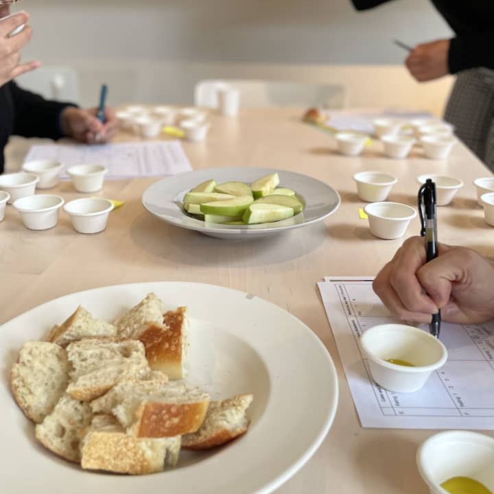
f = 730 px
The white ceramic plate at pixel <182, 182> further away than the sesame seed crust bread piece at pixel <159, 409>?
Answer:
Yes
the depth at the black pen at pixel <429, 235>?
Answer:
The black pen at pixel <429, 235> is at a depth of 0.679 m.
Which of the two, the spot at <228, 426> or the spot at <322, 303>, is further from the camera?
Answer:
Between the spot at <228, 426> and the spot at <322, 303>, the greater distance from the camera belongs to the spot at <322, 303>.
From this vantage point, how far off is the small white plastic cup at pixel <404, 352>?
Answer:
The z-distance from the camera to the small white plastic cup at pixel <404, 352> is 0.622 m.
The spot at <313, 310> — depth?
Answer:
In this image, the depth of the spot at <313, 310> is roughly 0.708 m.
